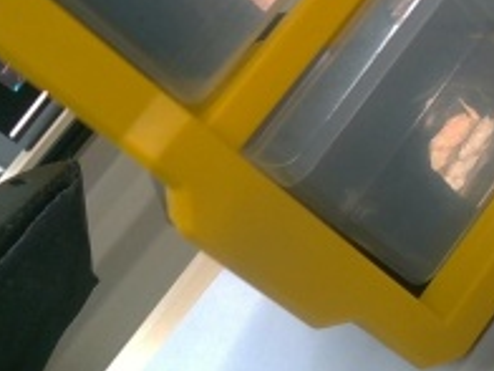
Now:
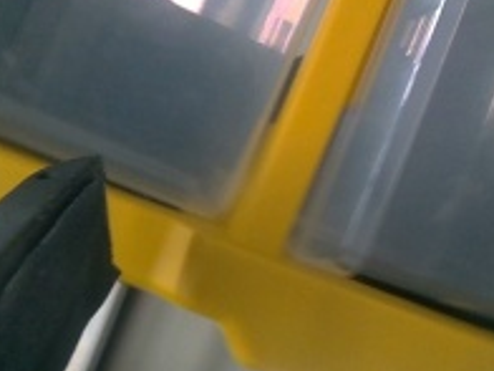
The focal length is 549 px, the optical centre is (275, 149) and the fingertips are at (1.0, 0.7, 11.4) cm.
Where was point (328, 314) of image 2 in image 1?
[265, 210]
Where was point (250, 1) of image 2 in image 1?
out of view
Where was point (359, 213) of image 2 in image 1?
[311, 138]
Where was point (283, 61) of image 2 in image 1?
[266, 14]
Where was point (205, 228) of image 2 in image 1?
[180, 108]
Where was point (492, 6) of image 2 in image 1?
[452, 20]
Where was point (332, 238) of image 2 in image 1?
[284, 153]
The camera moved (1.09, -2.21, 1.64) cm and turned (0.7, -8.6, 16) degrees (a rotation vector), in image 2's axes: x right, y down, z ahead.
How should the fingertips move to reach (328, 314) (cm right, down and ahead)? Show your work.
Match in image 1: (265, 210)
Lens distortion: small
Without the rotation = (265, 210) rotated by (-0.7, 8.6, -16) degrees = (365, 206)
Shift in y = 206 - 314 = -108 px
Pixels from centre = 206 - 149 = 57 px
Depth = (focal length * move down - pixels from centre * move ahead) / shift = (549 * (-2.21) - 57 * 1.64) / (-108) = (-1213.29 - 93.48) / (-108) = -1306.77 / (-108) = 12.1 cm
Right of the camera = (x - centre x) * depth / focal length = (328 - 275) * 12.1 / 549 = 1.2 cm
Down from the camera = (y - centre y) * depth / focal length = (314 - 149) * 12.1 / 549 = 3.6 cm
Offset = (right, down, depth) - fingertips = (1.2, 3.6, 12.1) - (1.0, 0.7, 11.4) = (0.2, 2.9, 0.7) cm
Between the fingers? no
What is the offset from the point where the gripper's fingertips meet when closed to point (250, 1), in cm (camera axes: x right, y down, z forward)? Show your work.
Match in image 1: out of view, so can't triangulate
Depth by eye ≈ 12.8 cm
Right of the camera = (x - centre x) * depth / focal length = (250 - 275) * 12.8 / 549 = -0.6 cm
Down from the camera = (y - centre y) * depth / focal length = (1 - 149) * 12.8 / 549 = -3.5 cm
Offset = (right, down, depth) - fingertips = (-0.6, -3.5, 12.8) - (1.0, 0.7, 11.4) = (-1.6, -4.2, 1.4) cm
Between the fingers? no
